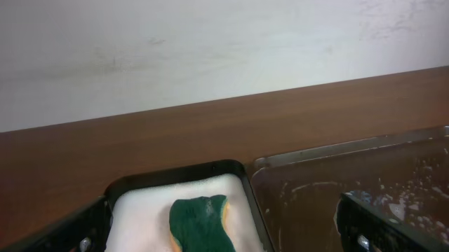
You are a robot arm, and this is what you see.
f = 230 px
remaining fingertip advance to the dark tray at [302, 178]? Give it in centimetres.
19.7 cm

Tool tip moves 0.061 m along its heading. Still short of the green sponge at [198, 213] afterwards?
Yep

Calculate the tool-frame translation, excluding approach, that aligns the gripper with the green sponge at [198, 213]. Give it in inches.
Left by 1.1 in, down by 5.1 in

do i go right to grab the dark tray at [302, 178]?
Yep

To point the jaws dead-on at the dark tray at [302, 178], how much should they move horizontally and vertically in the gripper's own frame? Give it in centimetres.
Right by 11.4 cm, down by 14.5 cm

